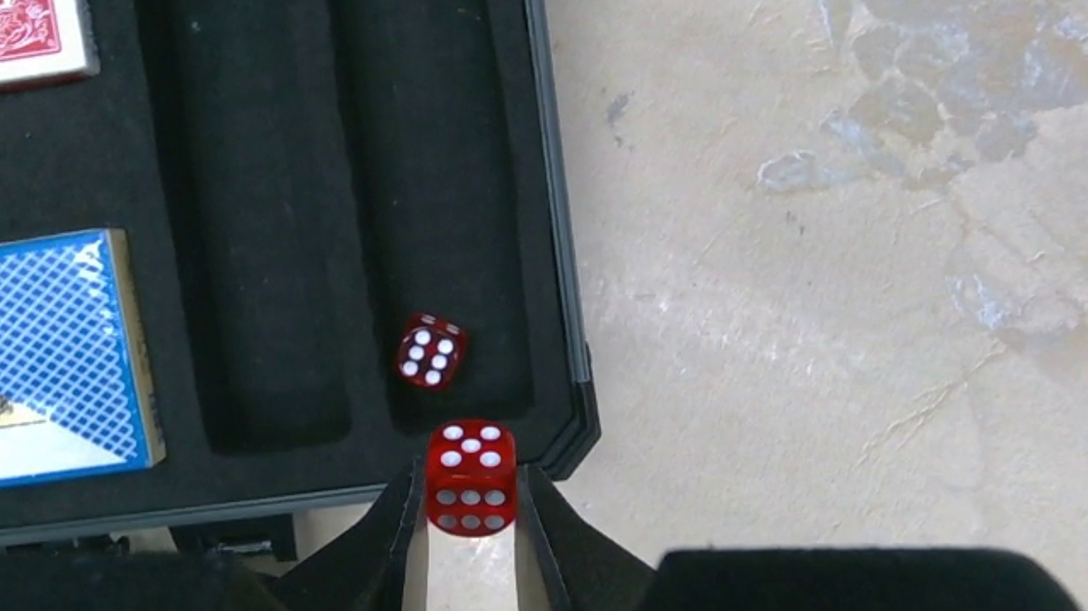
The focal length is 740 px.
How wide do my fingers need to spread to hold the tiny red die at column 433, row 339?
Approximately 0.018 metres

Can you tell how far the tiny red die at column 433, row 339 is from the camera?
Approximately 0.208 metres

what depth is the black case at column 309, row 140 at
Approximately 0.218 metres

